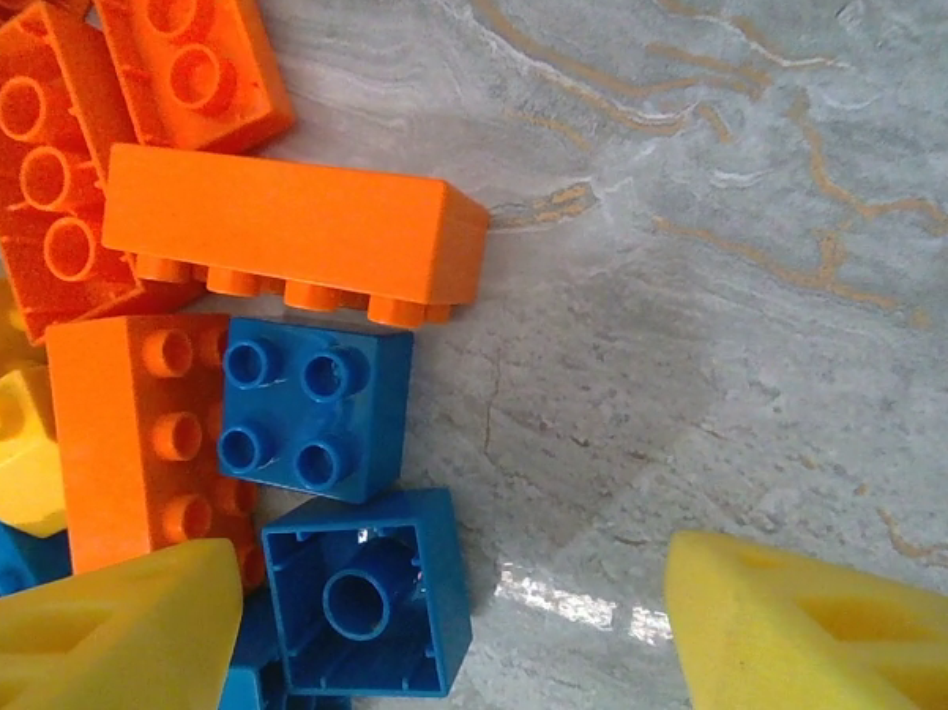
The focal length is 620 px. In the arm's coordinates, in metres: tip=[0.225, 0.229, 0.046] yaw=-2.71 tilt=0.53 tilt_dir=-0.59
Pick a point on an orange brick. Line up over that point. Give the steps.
Orange brick: pixel (333, 237)
Spot straight below the gripper: (499, 505)
Offset right in the picture ≈ -0.019 m
Offset up in the picture ≈ 0.050 m
Picture right, in the arm's axes = (cos(yaw), sin(yaw)) = (cos(-2.71), sin(-2.71)) = (-0.908, -0.418)
Picture up, in the arm's axes = (-sin(yaw), cos(yaw)) = (0.418, -0.908)
Move = offset right · picture right + offset up · picture up = -0.019 · (-0.908, -0.418) + 0.050 · (0.418, -0.908) = (0.038, -0.037) m
Goal = tip + move = (0.225, 0.229) + (0.038, -0.037) = (0.263, 0.192) m
Distance to move = √(0.038² + (-0.037)²) = 0.053 m
Lined up before the move (within 0.02 m)? 0.053 ≥ 0.02, so no
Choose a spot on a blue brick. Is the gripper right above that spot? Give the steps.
Blue brick: pixel (368, 579)
Spot straight below the gripper: (499, 505)
Offset right in the picture ≈ -0.023 m
Offset up in the picture ≈ -0.012 m
Picture right, in the arm's axes = (cos(yaw), sin(yaw)) = (cos(-2.71), sin(-2.71)) = (-0.908, -0.418)
Picture up, in the arm's axes = (-sin(yaw), cos(yaw)) = (0.418, -0.908)
Move = offset right · picture right + offset up · picture up = -0.023 · (-0.908, -0.418) + (-0.012) · (0.418, -0.908) = (0.016, 0.021) m
Goal = tip + move = (0.225, 0.229) + (0.016, 0.021) = (0.241, 0.250) m
Distance to move = √(0.016² + 0.021²) = 0.026 m
Lined up (within 0.02 m)? 0.026 ≥ 0.02, so no
